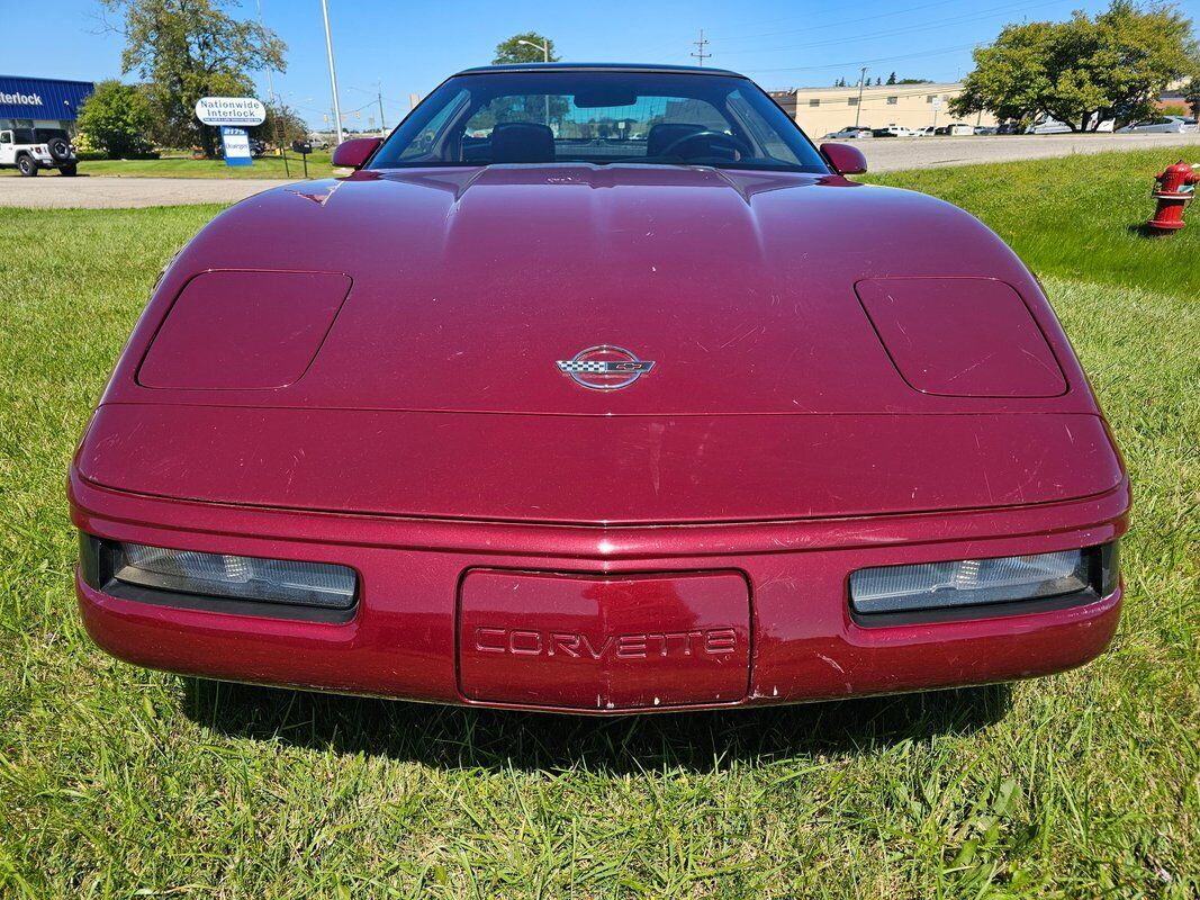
longest extent of the front bumper (metres) = 1.70
Distance (the windshield located at (x=598, y=122), the black roof located at (x=594, y=68)) (metres) = 0.18
length of the windshield (metres) = 1.27
the black roof depth from viewpoint (metres) = 3.34
larger of pair the corvette lettering and the black roof = black roof
the headlight lens located at (x=982, y=581) length (metres) = 0.45
